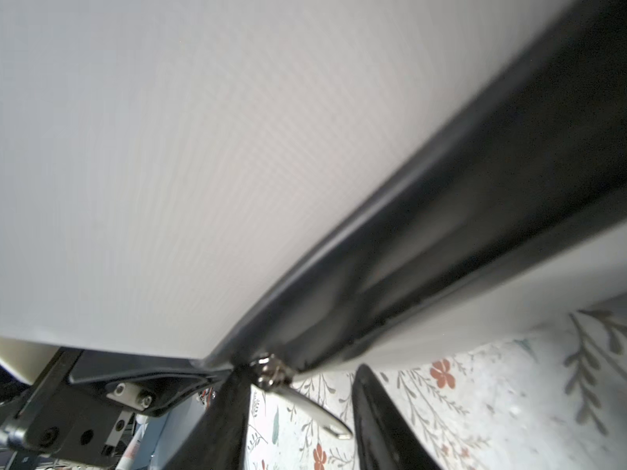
The distance between the lens and the spot at 477,368 is 5.2 in.
The distance between the lens and the spot at 540,452 is 4.2 in.
The distance between the lens and the spot at 580,400 is 4.0 in.
The distance between the lens and the spot at 120,423 is 6.7 in.
The distance between the lens and the spot at 94,367 is 5.4 in.
